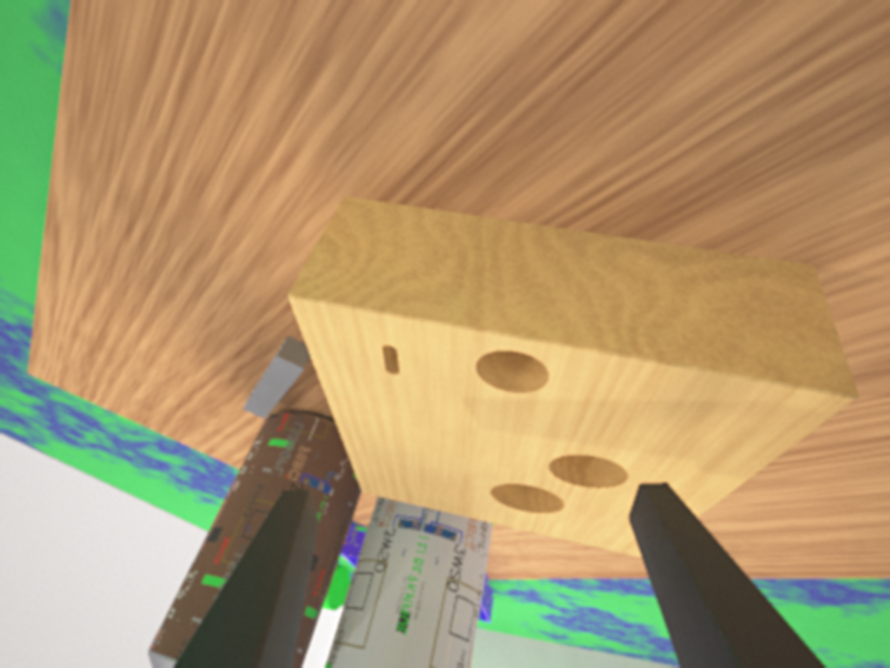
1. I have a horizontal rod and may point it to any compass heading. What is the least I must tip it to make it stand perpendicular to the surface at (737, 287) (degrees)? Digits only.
0
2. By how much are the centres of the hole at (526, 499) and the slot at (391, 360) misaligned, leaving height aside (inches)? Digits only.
4
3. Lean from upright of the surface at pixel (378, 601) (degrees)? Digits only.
0
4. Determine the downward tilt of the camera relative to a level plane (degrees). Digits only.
37
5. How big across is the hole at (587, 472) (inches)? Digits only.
1
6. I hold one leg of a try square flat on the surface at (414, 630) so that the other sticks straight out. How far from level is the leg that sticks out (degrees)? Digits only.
0
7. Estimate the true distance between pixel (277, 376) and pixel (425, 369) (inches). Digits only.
4
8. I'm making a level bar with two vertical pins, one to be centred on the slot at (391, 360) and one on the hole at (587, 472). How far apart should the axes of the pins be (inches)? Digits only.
3
